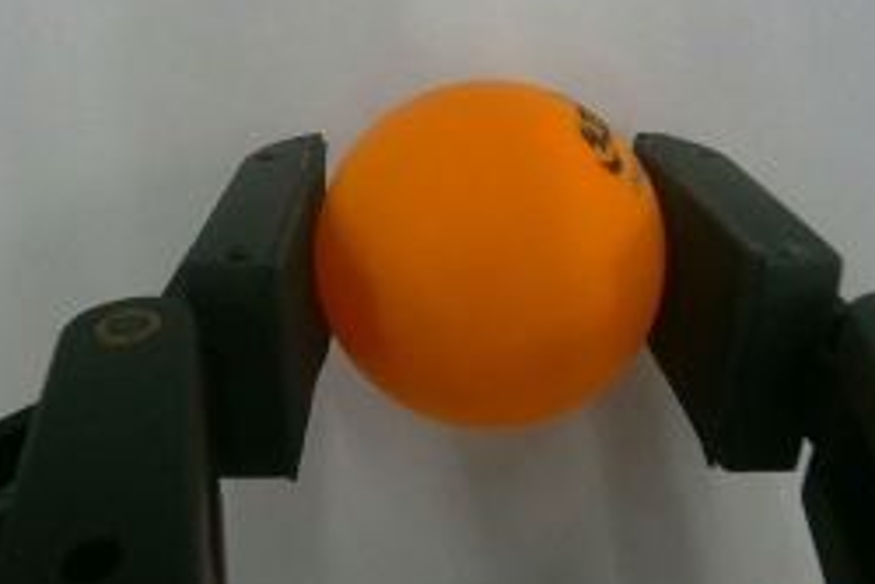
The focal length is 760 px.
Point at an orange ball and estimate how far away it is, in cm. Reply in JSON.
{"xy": [491, 225], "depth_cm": 7.8}
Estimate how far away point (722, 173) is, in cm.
8.5
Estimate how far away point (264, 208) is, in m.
0.080
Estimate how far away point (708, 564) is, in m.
0.104
